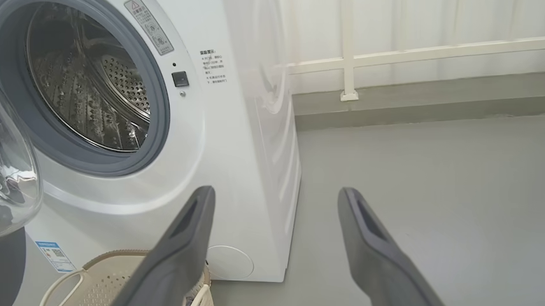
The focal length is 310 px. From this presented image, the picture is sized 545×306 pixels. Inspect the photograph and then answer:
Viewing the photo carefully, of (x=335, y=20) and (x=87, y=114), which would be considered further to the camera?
(x=335, y=20)

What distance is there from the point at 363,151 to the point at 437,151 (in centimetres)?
24.0

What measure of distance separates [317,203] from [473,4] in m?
0.957

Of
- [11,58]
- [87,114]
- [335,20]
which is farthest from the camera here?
[335,20]

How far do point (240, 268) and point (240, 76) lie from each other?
16.05 inches

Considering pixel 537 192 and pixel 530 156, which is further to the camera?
pixel 530 156

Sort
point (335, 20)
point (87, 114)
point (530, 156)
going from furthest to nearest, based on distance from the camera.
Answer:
point (335, 20), point (530, 156), point (87, 114)

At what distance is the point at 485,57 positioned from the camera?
1.321m

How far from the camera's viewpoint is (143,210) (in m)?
0.610

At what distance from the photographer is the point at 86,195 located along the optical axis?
0.637m

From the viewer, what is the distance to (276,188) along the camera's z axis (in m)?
0.628

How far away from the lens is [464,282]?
62.1 cm

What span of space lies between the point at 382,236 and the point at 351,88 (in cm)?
134.1

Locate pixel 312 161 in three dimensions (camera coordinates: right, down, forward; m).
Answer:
(0.143, 0.031, 1.137)

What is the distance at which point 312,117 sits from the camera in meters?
1.335

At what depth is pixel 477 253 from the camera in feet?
2.225

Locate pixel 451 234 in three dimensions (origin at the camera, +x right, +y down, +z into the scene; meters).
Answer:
(0.423, 0.194, 0.739)

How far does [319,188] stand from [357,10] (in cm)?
76.4

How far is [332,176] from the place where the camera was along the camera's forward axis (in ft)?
3.395

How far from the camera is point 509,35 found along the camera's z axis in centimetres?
118.8

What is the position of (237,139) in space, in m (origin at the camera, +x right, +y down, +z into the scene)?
(-0.057, -0.021, 0.495)

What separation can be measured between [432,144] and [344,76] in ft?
1.497

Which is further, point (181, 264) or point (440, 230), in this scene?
point (440, 230)
